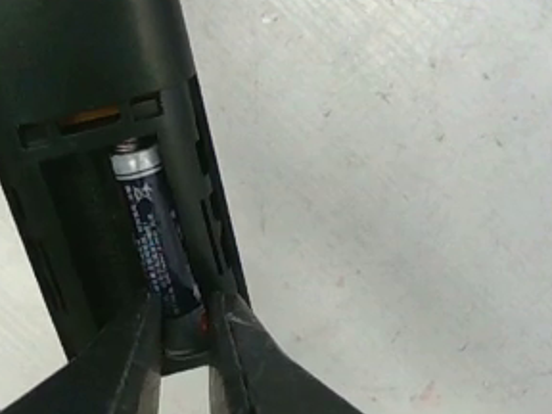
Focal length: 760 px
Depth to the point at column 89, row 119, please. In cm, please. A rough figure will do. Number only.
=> 13
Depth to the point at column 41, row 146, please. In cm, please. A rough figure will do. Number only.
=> 13
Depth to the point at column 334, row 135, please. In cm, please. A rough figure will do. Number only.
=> 27
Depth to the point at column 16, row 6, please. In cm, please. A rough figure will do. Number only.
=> 11
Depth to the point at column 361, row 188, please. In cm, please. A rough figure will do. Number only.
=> 27
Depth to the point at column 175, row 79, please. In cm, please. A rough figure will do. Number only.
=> 13
